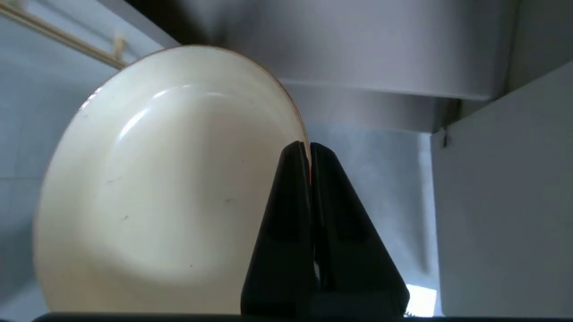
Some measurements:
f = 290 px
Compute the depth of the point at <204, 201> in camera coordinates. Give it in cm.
It's 17.3 cm away.

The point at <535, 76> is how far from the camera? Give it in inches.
Estimated at 12.4 in.

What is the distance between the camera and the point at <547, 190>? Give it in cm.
Around 27.6 cm.

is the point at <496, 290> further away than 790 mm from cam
no

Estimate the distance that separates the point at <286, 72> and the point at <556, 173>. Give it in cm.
Roughly 34.3 cm in a straight line.

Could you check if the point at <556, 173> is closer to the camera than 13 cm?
no

